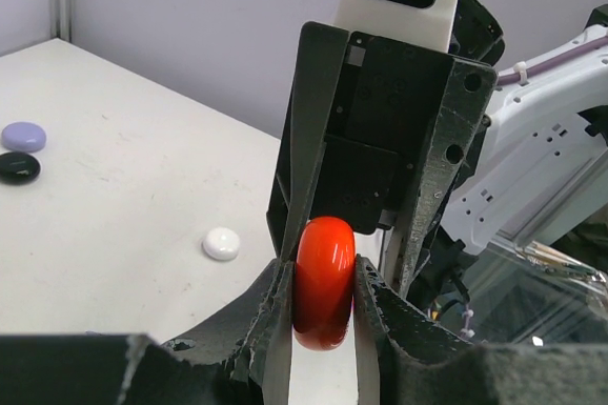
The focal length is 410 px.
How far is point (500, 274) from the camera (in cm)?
87.7
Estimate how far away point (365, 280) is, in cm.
11.7
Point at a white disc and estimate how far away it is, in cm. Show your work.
Location: (222, 243)
Opposite edges: (201, 244), (240, 244)
Apparent size = 240 − 201 = 39 px
Actual size ≈ 5.0 cm
Depth = focal length × actual size ÷ apparent size = 410 × 5.0 ÷ 39 = 52.6 cm
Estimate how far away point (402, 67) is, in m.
0.197
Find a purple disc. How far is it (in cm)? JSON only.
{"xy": [24, 136], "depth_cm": 54.5}
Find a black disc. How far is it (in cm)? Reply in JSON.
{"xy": [15, 167], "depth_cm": 50.5}
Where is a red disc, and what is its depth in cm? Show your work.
Location: (323, 282)
Opposite edges: (317, 350), (329, 217)
Apparent size = √((329 − 317)² + (350 − 217)²) = 134 px
Actual size ≈ 4.5 cm
Depth = focal length × actual size ÷ apparent size = 410 × 4.5 ÷ 134 = 13.8 cm
